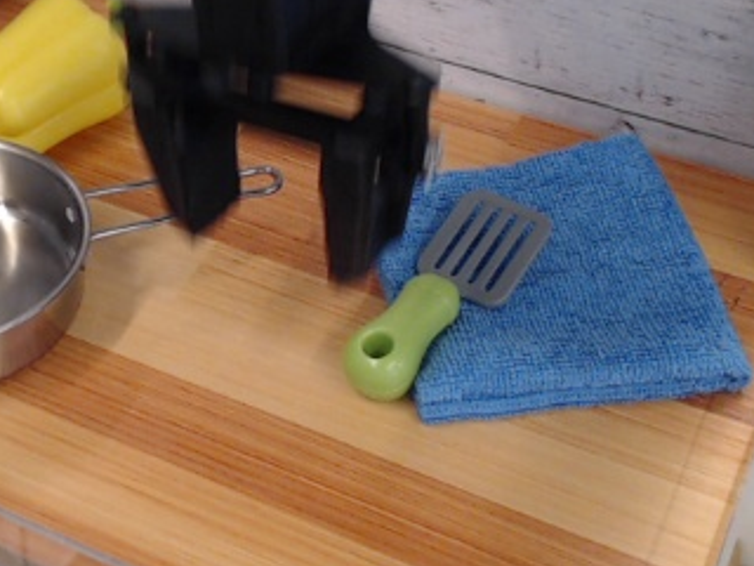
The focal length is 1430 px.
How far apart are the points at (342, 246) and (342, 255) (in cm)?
0.4
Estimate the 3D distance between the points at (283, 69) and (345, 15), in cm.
2.9
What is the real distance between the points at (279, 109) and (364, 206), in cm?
3.6
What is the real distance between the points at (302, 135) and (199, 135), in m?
0.043
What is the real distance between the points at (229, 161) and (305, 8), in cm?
7.8
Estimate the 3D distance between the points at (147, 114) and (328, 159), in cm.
6.0
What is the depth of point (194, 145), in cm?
41.2
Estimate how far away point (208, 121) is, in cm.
41.8
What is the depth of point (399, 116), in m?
0.367
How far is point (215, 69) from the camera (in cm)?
40.3
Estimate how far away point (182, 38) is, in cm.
38.2
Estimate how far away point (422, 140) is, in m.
0.363
